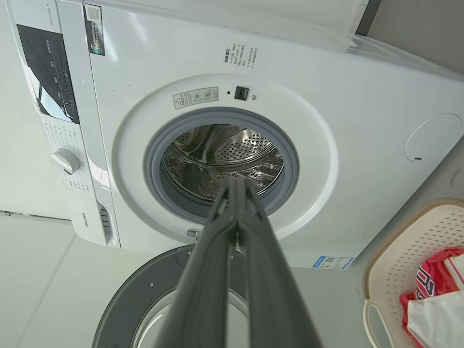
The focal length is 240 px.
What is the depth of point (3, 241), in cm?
127.3
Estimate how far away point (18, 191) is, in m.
1.380
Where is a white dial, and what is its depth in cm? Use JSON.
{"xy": [66, 162], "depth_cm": 48.4}
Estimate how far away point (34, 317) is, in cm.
100.2
